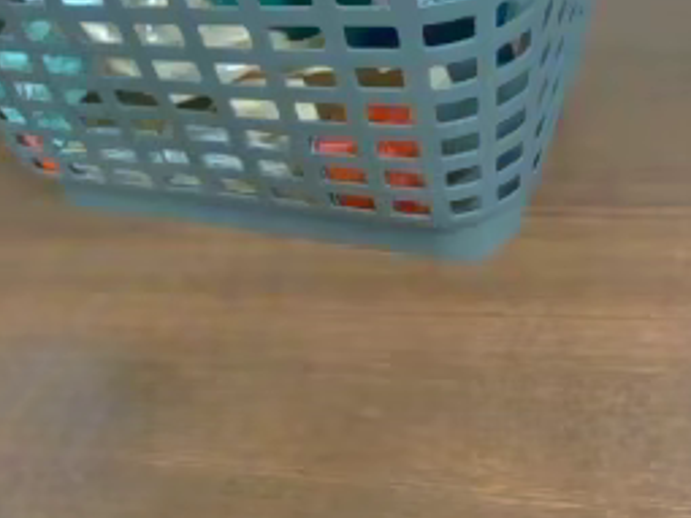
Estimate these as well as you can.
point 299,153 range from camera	0.463 m
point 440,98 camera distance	0.398 m
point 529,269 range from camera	0.496 m
